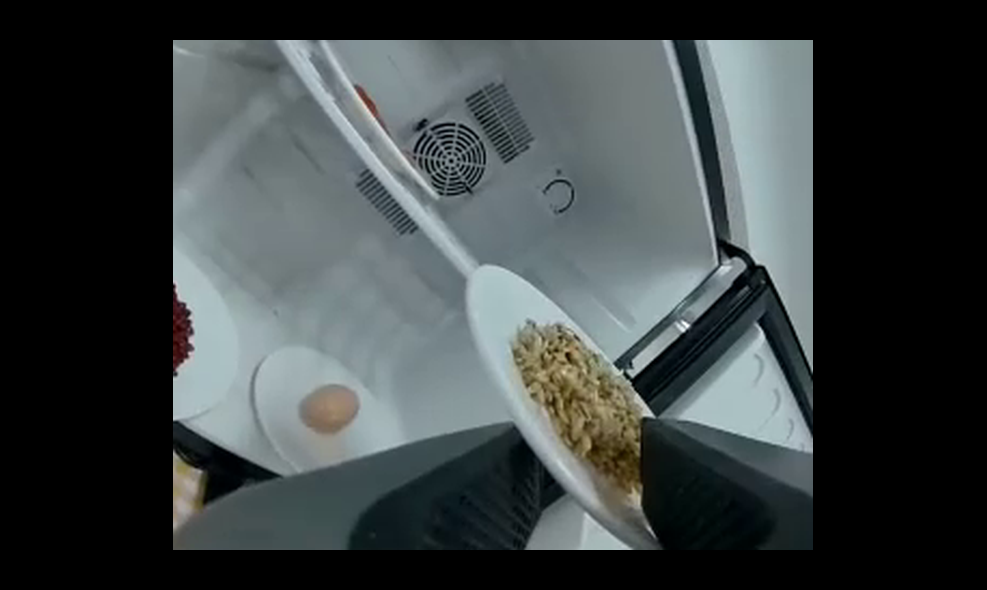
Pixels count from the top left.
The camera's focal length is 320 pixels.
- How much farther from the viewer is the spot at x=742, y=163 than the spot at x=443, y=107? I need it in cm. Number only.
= 87.0
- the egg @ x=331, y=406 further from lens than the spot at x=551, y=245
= No
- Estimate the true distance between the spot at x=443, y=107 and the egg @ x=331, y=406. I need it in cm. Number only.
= 31.0
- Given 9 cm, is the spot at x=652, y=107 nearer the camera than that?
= No
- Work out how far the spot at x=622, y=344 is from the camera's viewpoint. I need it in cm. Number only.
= 28.9
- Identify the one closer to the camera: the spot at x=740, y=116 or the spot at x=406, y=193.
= spot at x=406, y=193
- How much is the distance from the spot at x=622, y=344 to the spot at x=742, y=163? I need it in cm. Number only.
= 156.5
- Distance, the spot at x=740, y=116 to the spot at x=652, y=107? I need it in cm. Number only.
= 147.0
